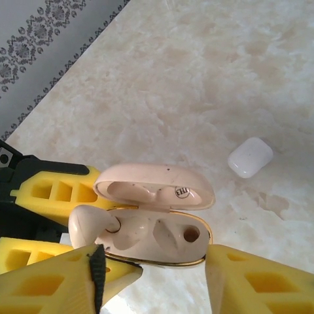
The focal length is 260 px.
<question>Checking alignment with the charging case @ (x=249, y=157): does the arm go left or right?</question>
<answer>Right for the charging case @ (x=249, y=157).</answer>
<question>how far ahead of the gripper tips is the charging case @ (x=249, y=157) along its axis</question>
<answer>10.1 inches in the pointing direction.</answer>
